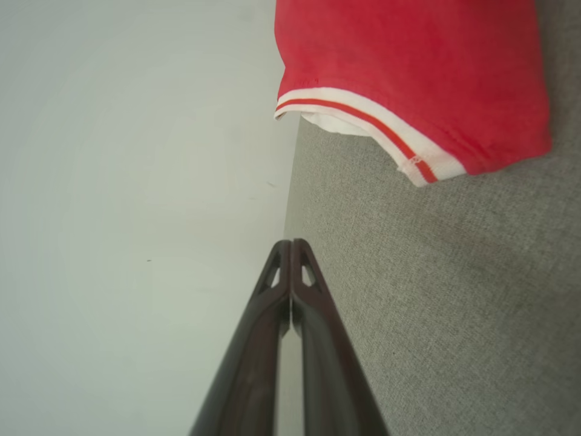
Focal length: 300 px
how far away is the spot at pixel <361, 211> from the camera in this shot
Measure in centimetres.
19.8 cm

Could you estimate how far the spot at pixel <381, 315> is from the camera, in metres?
0.162 m

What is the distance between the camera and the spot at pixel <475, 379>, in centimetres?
10.7 cm

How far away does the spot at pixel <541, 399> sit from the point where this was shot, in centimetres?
8.5 cm

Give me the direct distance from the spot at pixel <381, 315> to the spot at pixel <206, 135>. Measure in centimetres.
44.4 cm

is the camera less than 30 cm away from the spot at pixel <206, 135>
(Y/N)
N

